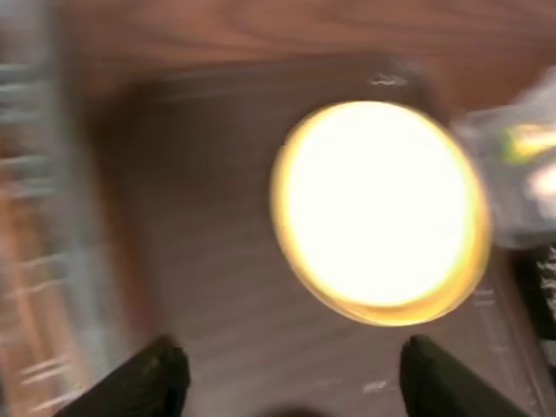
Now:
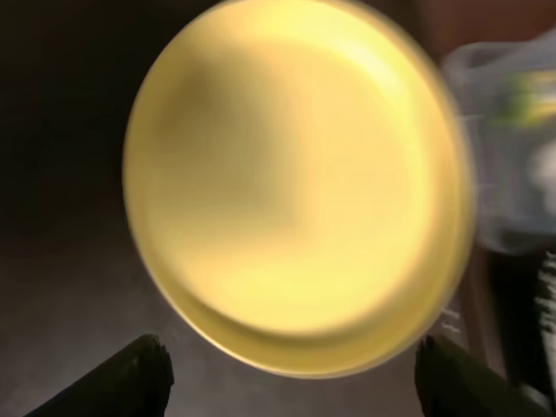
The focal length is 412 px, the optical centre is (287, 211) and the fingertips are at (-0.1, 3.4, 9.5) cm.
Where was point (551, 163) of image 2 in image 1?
[540, 184]
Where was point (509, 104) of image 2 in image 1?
[502, 148]
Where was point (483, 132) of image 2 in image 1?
[488, 168]
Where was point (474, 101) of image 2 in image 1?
[479, 149]
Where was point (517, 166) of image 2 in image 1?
[517, 189]
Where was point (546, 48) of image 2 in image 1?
[522, 108]
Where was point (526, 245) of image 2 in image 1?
[532, 242]
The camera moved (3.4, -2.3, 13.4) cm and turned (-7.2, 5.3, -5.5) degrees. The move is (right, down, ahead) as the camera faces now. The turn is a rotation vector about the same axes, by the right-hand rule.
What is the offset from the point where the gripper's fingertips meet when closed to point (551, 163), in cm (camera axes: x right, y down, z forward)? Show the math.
Match in image 1: (540, 184)
Lens distortion: small
Corrected for the turn = (540, 184) rotated by (7.2, -5.3, 5.5) degrees = (497, 156)
Parallax in x = 497 − 551 = -54 px
Pixels from centre = 497 − 287 = 210 px
Depth = (focal length × move right − pixels from centre × move ahead) ÷ parallax = (412 × 3.4 − 210 × 13.4) ÷ (-54) = (1400.8 − 2814) ÷ (-54) = -1413.2 ÷ (-54) = 26.2 cm
Right of the camera ≈ 17.0 cm
Down from the camera ≈ -3.1 cm
Offset = (right, down, depth) − fingertips = (17.0, -3.1, 26.2) − (-0.1, 3.4, 9.5) = (17.1, -6.5, 16.7) cm
Is that point where the fingertips would close? no
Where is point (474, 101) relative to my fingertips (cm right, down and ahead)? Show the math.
Match in image 1: (479, 149)
Lens distortion: small
Corrected for the turn = (479, 149) rotated by (7.2, -5.3, 5.5) degrees = (446, 115)
Parallax in x = 446 − 474 = -28 px
Pixels from centre = 446 − 287 = 159 px
Depth = (focal length × move right − pixels from centre × move ahead) ÷ parallax = (412 × 3.4 − 159 × 13.4) ÷ (-28) = (1400.8 − 2130.6) ÷ (-28) = -729.8 ÷ (-28) = 26.1 cm
Right of the camera = (x − centre x) × depth ÷ focal length = (474 − 287) × 26.1 ÷ 412 = 11.8 cm
Down from the camera = (y − centre y) × depth ÷ focal length = (101 − 211) × 26.1 ÷ 412 = -7.0 cm
Offset = (right, down, depth) − fingertips = (11.8, -7.0, 26.1) − (-0.1, 3.4, 9.5) = (11.9, -10.4, 16.6) cm
Is that point where the fingertips would close? no
